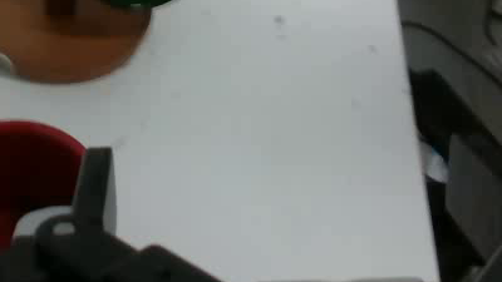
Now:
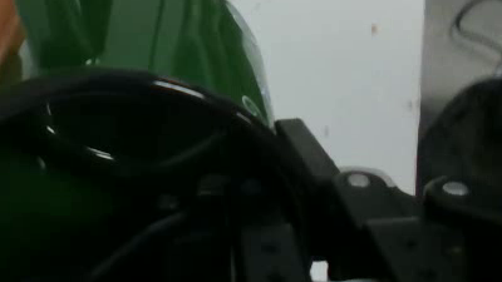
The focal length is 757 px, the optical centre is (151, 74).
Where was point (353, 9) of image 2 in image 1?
[357, 34]
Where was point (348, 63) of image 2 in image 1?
[360, 61]
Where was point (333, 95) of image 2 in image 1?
[354, 78]
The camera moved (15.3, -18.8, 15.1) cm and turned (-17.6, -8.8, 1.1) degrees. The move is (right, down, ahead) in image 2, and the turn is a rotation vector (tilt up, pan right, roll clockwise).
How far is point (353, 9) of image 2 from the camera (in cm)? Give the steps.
Same point in image 1: (357, 34)
Lens distortion: small
With the camera's turn undone = (357, 34) rotated by (17.6, 8.8, -1.1) degrees = (506, -227)
Parallax in y = -227 − 9 = -236 px
Pixels from centre = -227 − 74 = -301 px
Depth = (focal length × move down − pixels from centre × move ahead) ÷ parallax = (757 × (-18.8) − (-301) × 15.1) ÷ (-236) = (-14231.6 − (-4545.1)) ÷ (-236) = -9686.5 ÷ (-236) = 41.0 cm
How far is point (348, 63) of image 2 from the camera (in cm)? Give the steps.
Same point in image 1: (360, 61)
Lens distortion: small
With the camera's turn undone = (360, 61) rotated by (17.6, 8.8, -1.1) degrees = (506, -195)
Parallax in y = -195 − 63 = -258 px
Pixels from centre = -195 − 74 = -269 px
Depth = (focal length × move down − pixels from centre × move ahead) ÷ parallax = (757 × (-18.8) − (-269) × 15.1) ÷ (-258) = (-14231.6 − (-4061.9)) ÷ (-258) = -10169.7 ÷ (-258) = 39.4 cm
